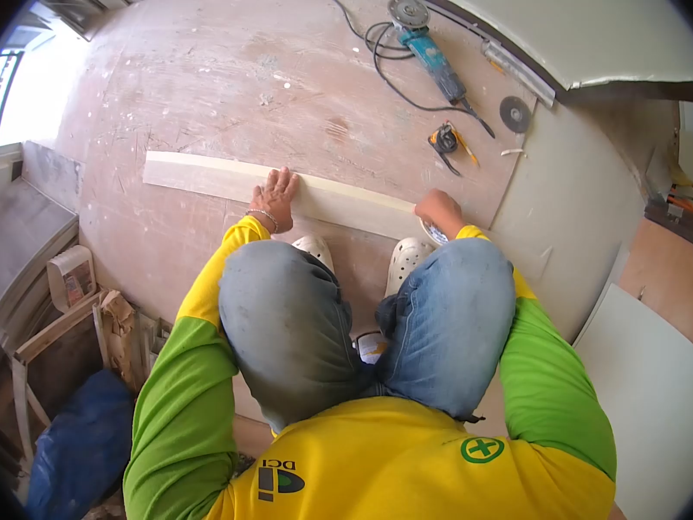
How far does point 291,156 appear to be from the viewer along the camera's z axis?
56.8 centimetres

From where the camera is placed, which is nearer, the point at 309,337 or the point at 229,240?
the point at 309,337

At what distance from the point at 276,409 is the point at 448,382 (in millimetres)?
219

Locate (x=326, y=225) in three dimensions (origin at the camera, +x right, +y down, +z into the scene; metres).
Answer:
(-0.046, -0.080, 0.628)

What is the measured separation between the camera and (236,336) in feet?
0.805

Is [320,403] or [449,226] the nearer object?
[320,403]

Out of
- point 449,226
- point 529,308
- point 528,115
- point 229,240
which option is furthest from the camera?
point 528,115

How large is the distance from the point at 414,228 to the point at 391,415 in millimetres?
451

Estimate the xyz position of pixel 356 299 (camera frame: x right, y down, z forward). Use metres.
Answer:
(0.026, 0.103, 0.701)

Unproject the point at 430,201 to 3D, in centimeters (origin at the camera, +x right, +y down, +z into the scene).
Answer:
(16.6, -11.6, 50.7)

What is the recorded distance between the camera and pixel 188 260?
618 mm

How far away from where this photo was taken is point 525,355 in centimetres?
24.2

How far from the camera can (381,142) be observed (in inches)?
22.25

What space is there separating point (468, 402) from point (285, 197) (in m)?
0.477

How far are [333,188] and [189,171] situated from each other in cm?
35.9

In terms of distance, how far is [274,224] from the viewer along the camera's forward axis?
17.73 inches

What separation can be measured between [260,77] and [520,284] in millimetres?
663

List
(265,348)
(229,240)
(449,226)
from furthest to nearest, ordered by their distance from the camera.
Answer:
1. (449,226)
2. (229,240)
3. (265,348)

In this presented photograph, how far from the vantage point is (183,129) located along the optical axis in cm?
52.8

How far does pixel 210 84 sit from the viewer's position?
0.491 metres

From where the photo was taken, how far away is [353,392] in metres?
0.343

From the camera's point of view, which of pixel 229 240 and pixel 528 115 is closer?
pixel 229 240

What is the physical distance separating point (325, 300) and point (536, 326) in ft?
0.846
